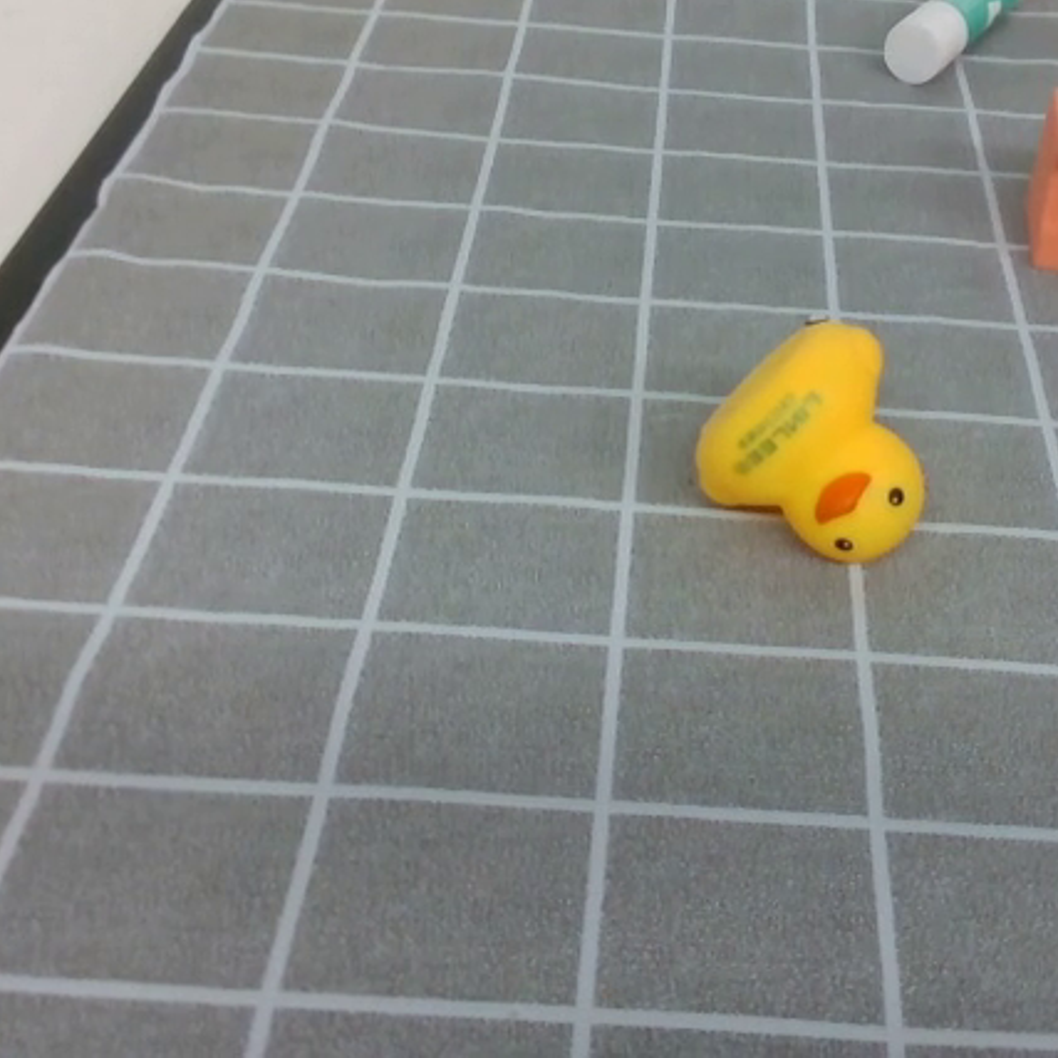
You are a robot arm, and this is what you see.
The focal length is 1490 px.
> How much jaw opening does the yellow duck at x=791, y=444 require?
4.3 centimeters.
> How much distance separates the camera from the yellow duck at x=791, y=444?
30.2 centimeters.
